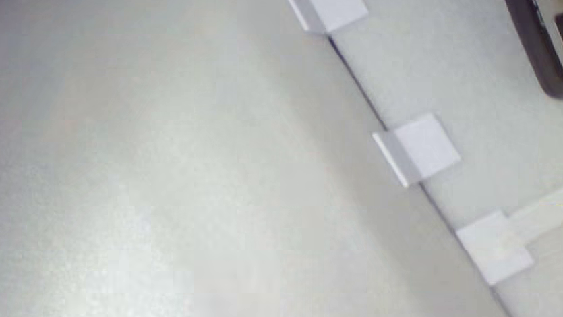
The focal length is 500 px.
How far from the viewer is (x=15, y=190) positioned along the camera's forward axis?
1.207 ft

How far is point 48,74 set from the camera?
428mm

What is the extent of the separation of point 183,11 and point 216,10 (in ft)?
0.128

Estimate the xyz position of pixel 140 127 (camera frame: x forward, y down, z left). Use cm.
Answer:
(43.7, -2.6, 12.1)

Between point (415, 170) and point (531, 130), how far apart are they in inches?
6.09

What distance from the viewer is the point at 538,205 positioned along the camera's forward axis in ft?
1.928

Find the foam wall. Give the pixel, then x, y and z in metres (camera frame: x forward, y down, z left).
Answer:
(128,173), at (0.410, 0.012, 0.123)

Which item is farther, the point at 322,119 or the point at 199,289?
the point at 322,119

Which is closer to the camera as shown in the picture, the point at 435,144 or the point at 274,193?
the point at 274,193

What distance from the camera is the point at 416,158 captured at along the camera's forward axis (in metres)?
0.601

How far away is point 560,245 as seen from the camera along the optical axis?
0.576 metres

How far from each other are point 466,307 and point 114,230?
35.4 cm

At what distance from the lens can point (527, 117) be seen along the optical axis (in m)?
0.607

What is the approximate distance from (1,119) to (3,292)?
13.4 cm

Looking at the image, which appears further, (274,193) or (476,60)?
(476,60)

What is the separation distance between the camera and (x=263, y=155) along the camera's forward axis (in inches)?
18.62

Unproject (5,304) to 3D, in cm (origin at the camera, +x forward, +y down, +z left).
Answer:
(32.8, 9.2, 17.3)

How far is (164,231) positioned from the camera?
1.303ft
